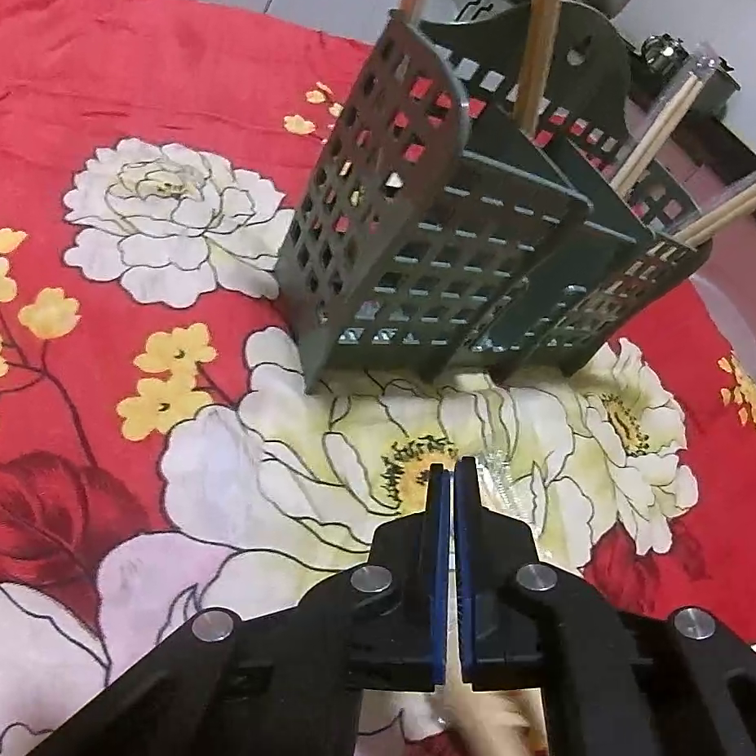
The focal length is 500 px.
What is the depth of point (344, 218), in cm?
16.6
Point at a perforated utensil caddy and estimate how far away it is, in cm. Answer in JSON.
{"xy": [441, 241], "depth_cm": 15.2}
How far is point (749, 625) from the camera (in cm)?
23.7
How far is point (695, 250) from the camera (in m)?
0.23
